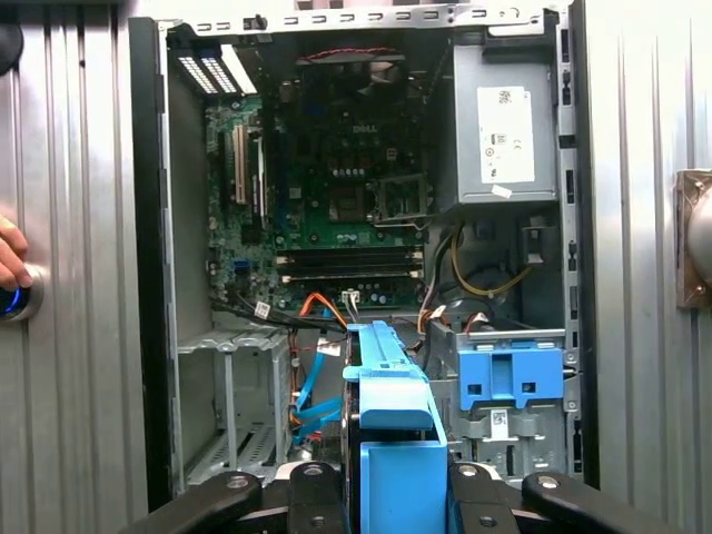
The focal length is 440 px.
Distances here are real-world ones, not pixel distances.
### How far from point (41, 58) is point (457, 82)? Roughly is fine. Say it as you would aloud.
fifty centimetres

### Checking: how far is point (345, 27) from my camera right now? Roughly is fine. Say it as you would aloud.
thirty-four centimetres

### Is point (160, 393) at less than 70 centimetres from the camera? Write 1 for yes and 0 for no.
1

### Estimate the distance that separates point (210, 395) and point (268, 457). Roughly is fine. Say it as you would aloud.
twelve centimetres

